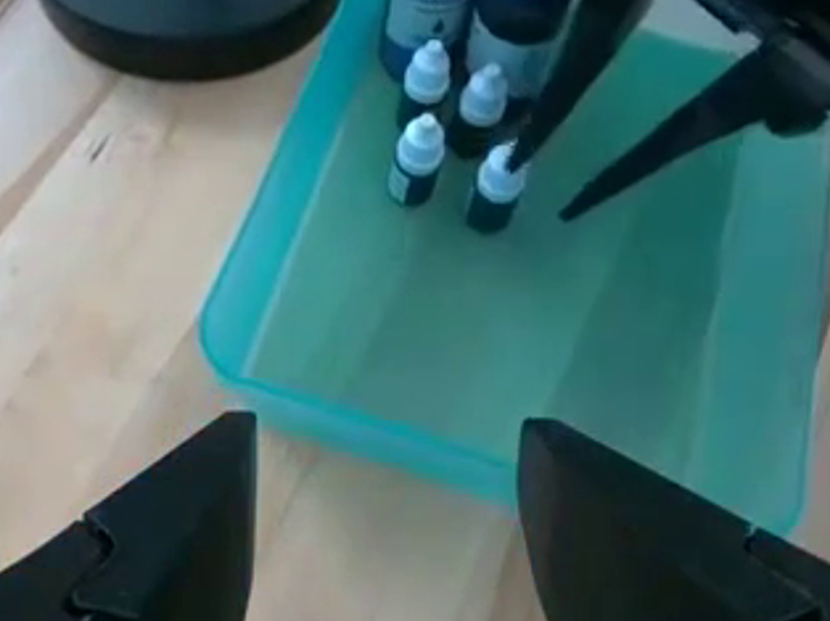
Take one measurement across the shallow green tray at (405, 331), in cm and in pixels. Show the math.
Physical span ≈ 22.9 cm
Opposite edges: (280, 146), (813, 367)
Span in the image = sqrt((813 - 280)^2 + (367 - 146)^2) = 577 px
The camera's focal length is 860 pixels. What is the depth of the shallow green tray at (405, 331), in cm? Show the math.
Depth = focal length * physical span / span in the image = 860 * 22.9 / 577 = 34.1 cm
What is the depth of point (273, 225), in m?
0.349
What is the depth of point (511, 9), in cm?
31.5
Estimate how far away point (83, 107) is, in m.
0.374
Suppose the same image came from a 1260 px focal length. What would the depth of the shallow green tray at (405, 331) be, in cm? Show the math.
Depth = focal length * physical span / span in the image = 1260 * 22.9 / 577 = 50.0 cm
